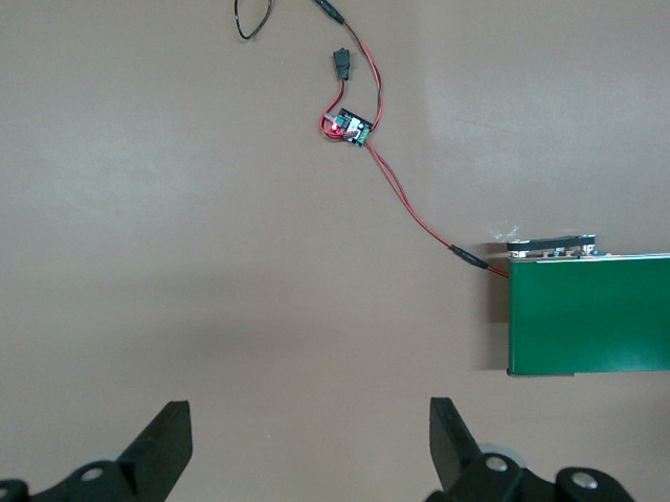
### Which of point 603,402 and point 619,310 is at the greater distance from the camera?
point 603,402

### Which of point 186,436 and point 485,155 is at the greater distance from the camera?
point 485,155

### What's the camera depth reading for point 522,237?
22.3 inches

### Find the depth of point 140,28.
21.8 inches

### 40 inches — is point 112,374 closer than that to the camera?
yes

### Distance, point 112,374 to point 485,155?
25.4 inches

